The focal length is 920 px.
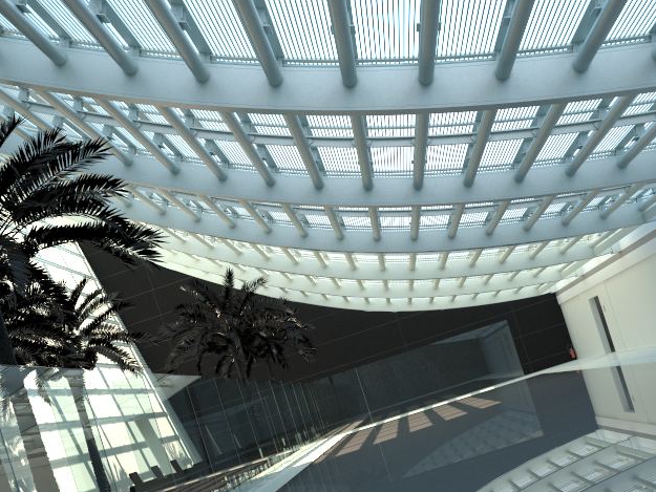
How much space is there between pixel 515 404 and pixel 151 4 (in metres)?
14.5

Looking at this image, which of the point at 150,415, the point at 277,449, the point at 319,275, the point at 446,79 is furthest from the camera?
the point at 319,275

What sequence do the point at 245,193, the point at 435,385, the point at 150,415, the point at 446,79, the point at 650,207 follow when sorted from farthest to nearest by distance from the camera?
the point at 435,385
the point at 650,207
the point at 245,193
the point at 150,415
the point at 446,79

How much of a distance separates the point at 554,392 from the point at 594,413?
8523 mm

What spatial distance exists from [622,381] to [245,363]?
2524cm

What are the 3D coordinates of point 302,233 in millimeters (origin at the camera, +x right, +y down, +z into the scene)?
(-645, -292, 23739)

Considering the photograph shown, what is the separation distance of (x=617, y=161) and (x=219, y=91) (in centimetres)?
882

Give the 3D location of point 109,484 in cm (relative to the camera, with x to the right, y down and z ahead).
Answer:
(-281, 304, 1141)

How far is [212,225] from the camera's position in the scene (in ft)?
80.5

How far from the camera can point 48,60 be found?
12524 mm

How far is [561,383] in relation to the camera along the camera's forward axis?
24.8 meters

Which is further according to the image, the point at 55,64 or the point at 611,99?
the point at 611,99

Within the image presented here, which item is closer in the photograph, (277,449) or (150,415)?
(150,415)

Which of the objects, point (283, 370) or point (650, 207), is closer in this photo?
point (650, 207)

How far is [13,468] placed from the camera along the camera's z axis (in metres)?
8.91

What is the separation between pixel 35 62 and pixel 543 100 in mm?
6583

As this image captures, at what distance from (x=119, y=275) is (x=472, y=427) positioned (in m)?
28.9

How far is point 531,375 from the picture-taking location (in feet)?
130

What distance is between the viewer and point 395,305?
4202 cm

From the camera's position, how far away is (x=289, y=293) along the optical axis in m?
42.5

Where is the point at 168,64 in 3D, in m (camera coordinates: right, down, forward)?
(-2.07, -2.31, 12.38)

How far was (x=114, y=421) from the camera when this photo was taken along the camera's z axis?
12.5 meters

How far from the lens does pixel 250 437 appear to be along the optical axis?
22.1m
